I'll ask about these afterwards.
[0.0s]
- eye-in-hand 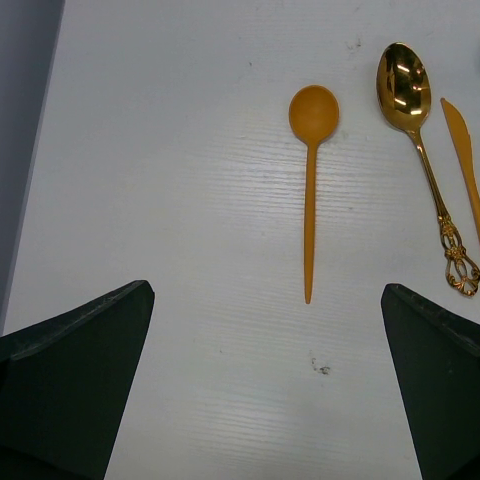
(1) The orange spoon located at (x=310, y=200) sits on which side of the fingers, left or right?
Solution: right
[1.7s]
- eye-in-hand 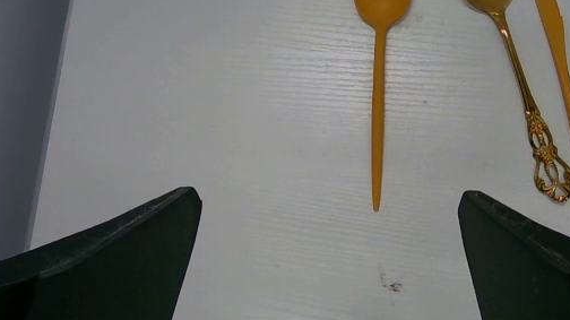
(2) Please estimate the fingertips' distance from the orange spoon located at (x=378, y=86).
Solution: around 17.9 centimeters
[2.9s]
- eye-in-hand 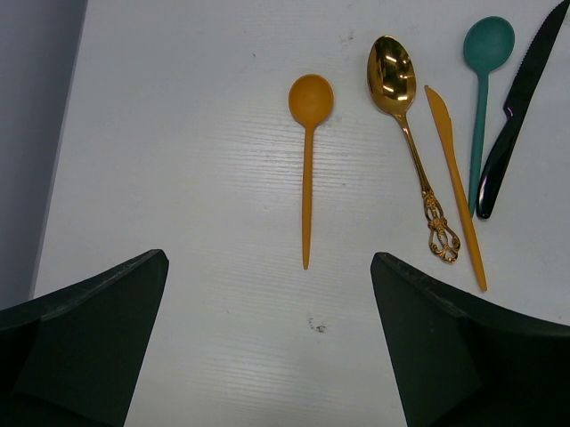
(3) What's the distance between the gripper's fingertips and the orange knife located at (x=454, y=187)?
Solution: around 22.2 centimeters
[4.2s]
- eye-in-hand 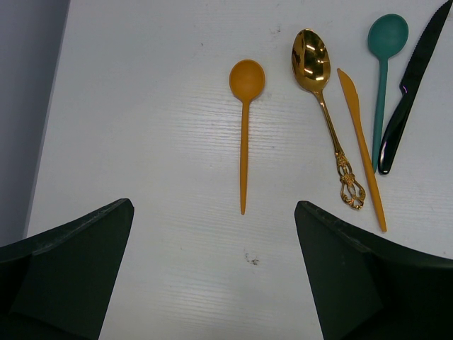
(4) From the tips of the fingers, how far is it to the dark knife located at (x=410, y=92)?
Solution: around 28.1 centimeters
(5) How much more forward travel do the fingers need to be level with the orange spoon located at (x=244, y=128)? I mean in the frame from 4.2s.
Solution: around 16.2 centimeters
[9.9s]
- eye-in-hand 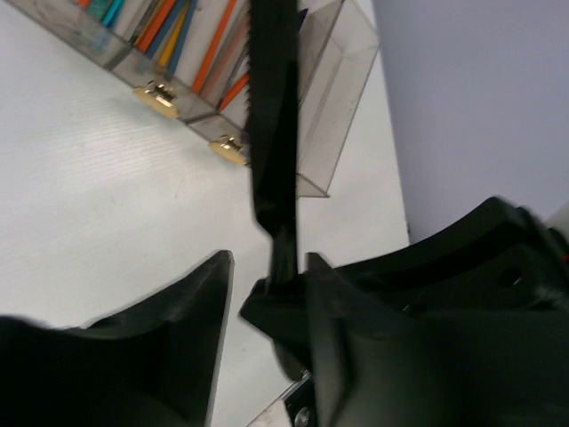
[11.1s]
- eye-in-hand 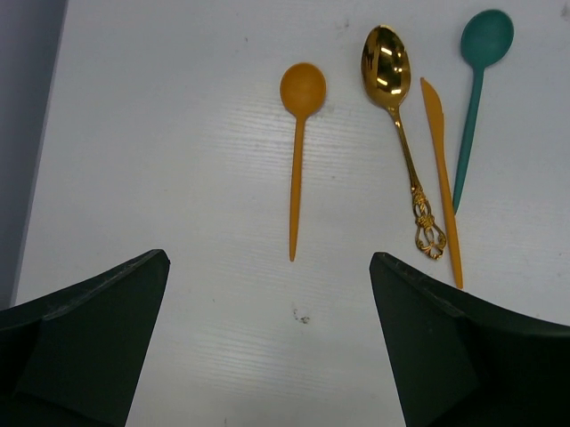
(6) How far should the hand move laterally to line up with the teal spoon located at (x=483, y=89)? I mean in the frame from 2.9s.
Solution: 18.3 centimeters right
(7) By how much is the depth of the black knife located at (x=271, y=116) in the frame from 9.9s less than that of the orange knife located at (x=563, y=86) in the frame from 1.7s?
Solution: 19.4 centimeters
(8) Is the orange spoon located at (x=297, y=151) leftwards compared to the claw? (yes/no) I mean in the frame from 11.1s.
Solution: no
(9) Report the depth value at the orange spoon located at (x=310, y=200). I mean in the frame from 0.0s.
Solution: around 31.9 centimeters
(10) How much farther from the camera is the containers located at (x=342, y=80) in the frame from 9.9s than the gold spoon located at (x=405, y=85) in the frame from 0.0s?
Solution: 15.6 centimeters
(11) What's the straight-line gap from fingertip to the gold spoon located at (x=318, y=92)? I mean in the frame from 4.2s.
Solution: around 22.7 centimeters
